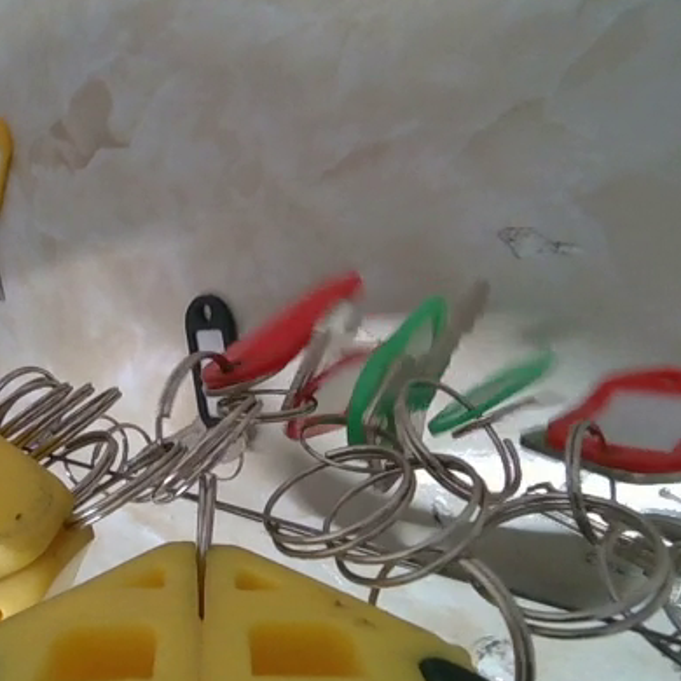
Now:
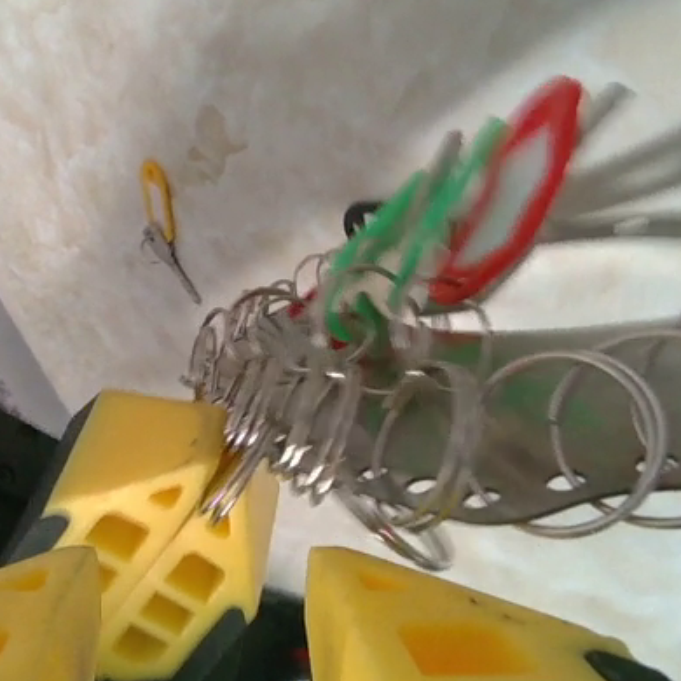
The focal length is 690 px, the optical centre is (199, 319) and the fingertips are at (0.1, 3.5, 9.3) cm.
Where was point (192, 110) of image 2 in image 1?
[76, 79]
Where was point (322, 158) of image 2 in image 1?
[216, 193]
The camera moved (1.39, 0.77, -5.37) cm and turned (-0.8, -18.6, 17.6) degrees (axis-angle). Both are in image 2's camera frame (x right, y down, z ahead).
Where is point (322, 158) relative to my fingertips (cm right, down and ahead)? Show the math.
Same point in image 1: (216, 193)
Lens distortion: small
Corrected for the turn = (216, 193) rotated by (0.8, 18.6, -17.6) degrees = (403, 141)
Shift in x = 403 − 322 = 81 px
Pixels from centre = 403 − 199 = 204 px
Depth = (focal length × move right − pixels from centre × move ahead) / shift = (690 × 1.39 − 204 × (-5.37)) / 81 = (959.1 − (-1095.48)) / 81 = 2054.58 / 81 = 25.4 cm
Right of the camera = (x − centre x) × depth / focal length = (322 − 199) × 25.4 / 690 = 4.5 cm
Down from the camera = (y − centre y) × depth / focal length = (158 − 319) × 25.4 / 690 = -5.9 cm
Offset = (right, down, depth) − fingertips = (4.5, -5.9, 25.4) − (0.1, 3.5, 9.3) = (4.4, -9.4, 16.1) cm
Between the fingers? no
